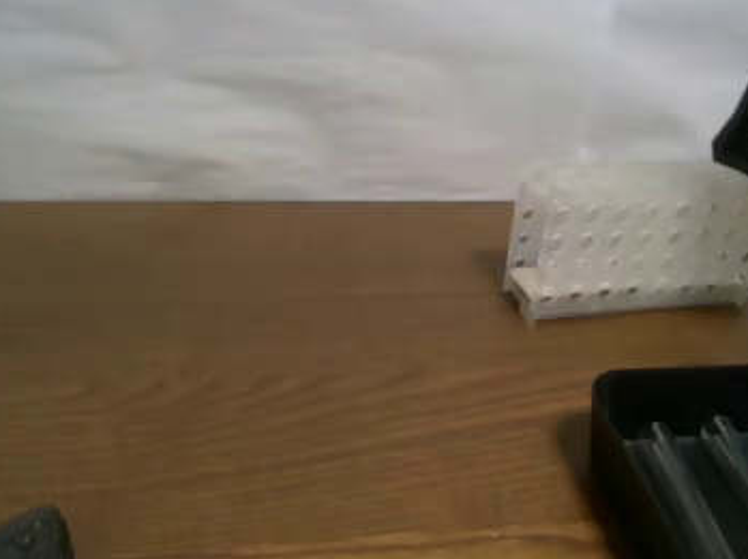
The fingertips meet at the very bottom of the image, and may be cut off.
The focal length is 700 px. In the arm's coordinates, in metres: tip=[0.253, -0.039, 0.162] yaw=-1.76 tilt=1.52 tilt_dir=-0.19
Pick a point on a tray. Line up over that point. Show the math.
Tray: at (635, 487)
Where the gripper would land: below the picture
Gap right in the picture ≈ 0.105 m
Gap up in the picture ≈ 0.164 m
Picture right, in the arm's axes = (cos(yaw), sin(yaw)) = (cos(-1.76), sin(-1.76)) = (-0.188, -0.982)
Picture up, in the arm's axes = (-sin(yaw), cos(yaw)) = (0.982, -0.188)
Move = gap right × picture right + gap up × picture up = 0.105 × (-0.188, -0.982) + 0.164 × (0.982, -0.188) = (0.141, -0.134) m
Goal = tip + move = (0.253, -0.039) + (0.141, -0.134) = (0.394, -0.173) m
Length of the move = √(0.141² + (-0.134)²) = 0.195 m
Lined up to begin with (within 0.02 m)? 0.195 ≥ 0.02, so no
